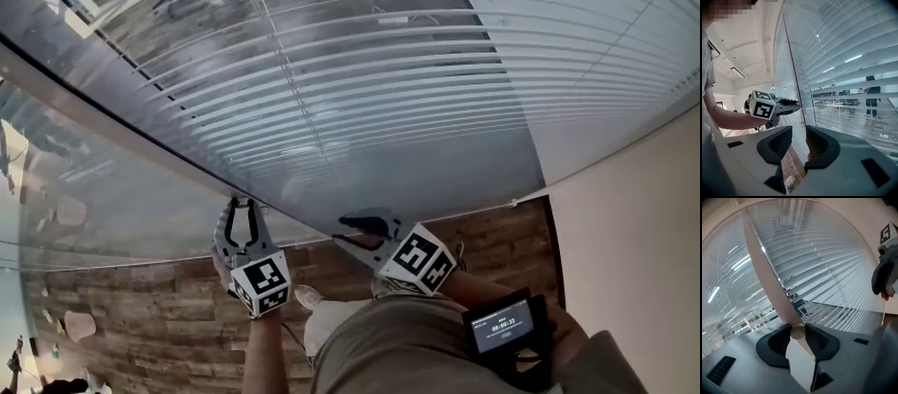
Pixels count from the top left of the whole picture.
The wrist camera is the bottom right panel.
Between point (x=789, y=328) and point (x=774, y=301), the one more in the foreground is point (x=789, y=328).
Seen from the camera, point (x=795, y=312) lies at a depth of 0.111 m.
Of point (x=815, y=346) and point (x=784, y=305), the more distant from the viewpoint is point (x=784, y=305).
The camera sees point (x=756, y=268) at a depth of 0.098 m.
